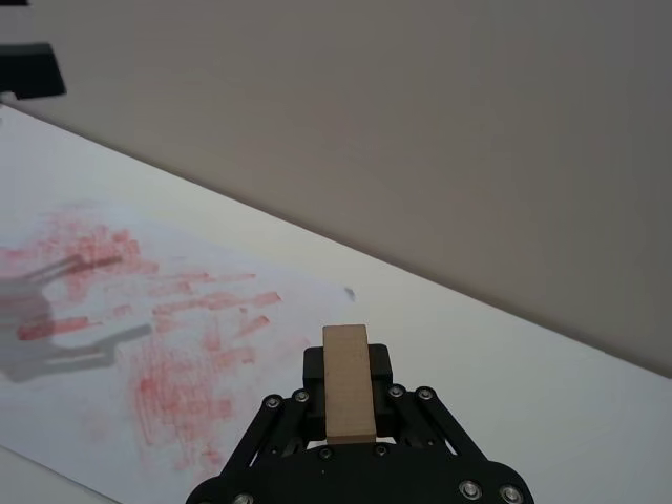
Give the depth of the stamp at (347, 383) relative to the camera. I need it in inches.
5.7 inches or so.
Give the depth of the surface at (41, 266) relative to the camera. I need it in inches.
12.9 inches or so.
Give the depth of the surface at (258, 253) relative to the camera. I need it in inches.
14.9 inches or so.
Give the depth of the surface at (487, 485) relative to the camera. I need it in inches.
3.8 inches or so.
Give the depth of the surface at (224, 76) relative to the camera. I need it in inches.
14.8 inches or so.
Give the depth of the surface at (468, 119) relative to the camera. I need it in inches.
11.6 inches or so.
